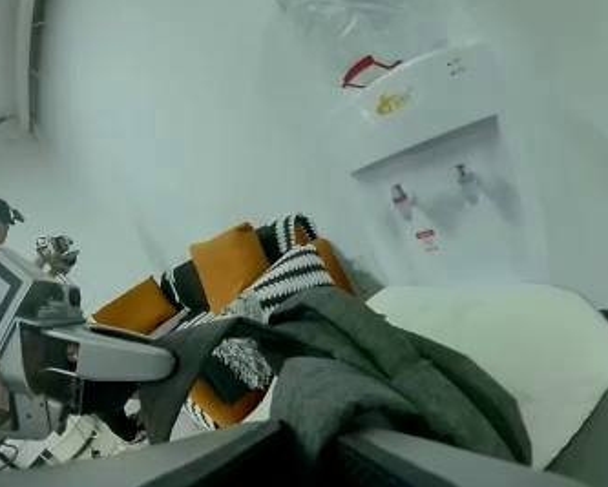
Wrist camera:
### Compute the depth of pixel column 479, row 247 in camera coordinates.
About 43.4 cm.

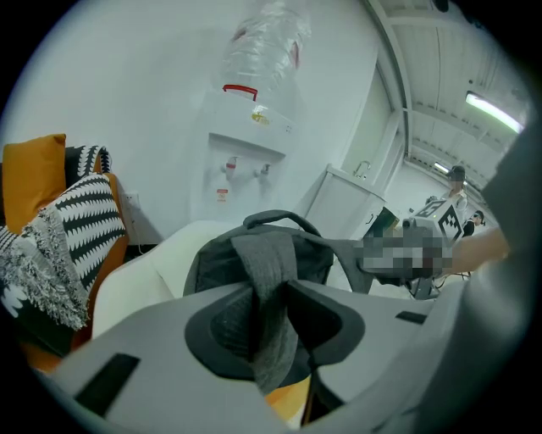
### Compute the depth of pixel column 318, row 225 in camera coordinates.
About 115.9 cm.

